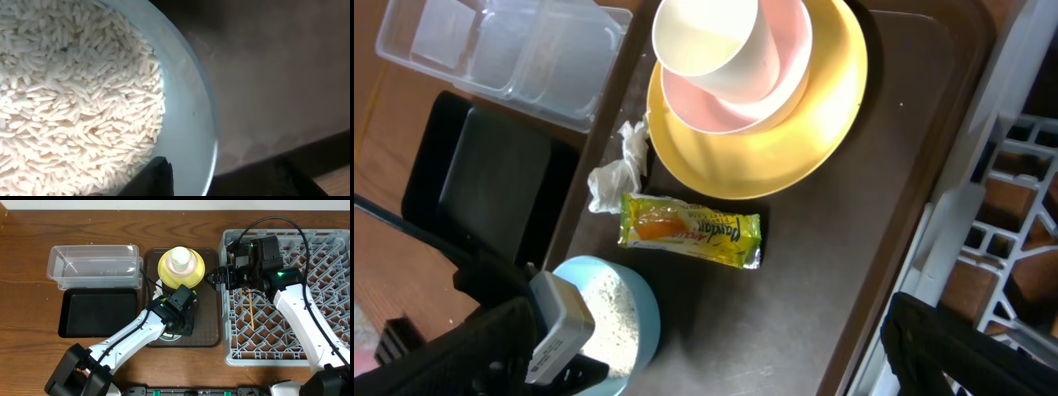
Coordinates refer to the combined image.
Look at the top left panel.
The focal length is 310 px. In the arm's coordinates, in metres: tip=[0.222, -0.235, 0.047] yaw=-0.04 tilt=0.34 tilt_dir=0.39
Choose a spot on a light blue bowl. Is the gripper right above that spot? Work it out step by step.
Light blue bowl: pixel (195, 110)
Where the gripper would land: (199, 140)
Offset right in the picture ≈ 0.001 m
Offset up in the picture ≈ 0.009 m
Picture right, in the arm's axes = (cos(yaw), sin(yaw)) = (cos(-0.04), sin(-0.04)) = (0.999, -0.040)
Picture up, in the arm's axes = (-sin(yaw), cos(yaw)) = (0.040, 0.999)
Move = offset right × picture right + offset up × picture up = 0.001 × (0.999, -0.040) + 0.009 × (0.040, 0.999) = (0.001, 0.009) m
New position = tip + move = (0.222, -0.235) + (0.001, 0.009) = (0.223, -0.226) m
Length of the move = √(0.001² + 0.009²) = 0.009 m
Lined up (within 0.02 m)? 0.009 < 0.02, so yes
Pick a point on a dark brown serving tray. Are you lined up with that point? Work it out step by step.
Dark brown serving tray: pixel (311, 34)
Where the gripper would land: (199, 140)
Offset right in the picture ≈ 0.066 m
Offset up in the picture ≈ 0.029 m
Picture right, in the arm's axes = (cos(yaw), sin(yaw)) = (cos(-0.04), sin(-0.04)) = (0.999, -0.040)
Picture up, in the arm's axes = (-sin(yaw), cos(yaw)) = (0.040, 0.999)
Move = offset right × picture right + offset up × picture up = 0.066 × (0.999, -0.040) + 0.029 × (0.040, 0.999) = (0.067, 0.026) m
New position = tip + move = (0.222, -0.235) + (0.067, 0.026) = (0.289, -0.209) m
Length of the move = √(0.067² + 0.026²) = 0.072 m
Lined up (within 0.02 m)? 0.072 ≥ 0.02, so no
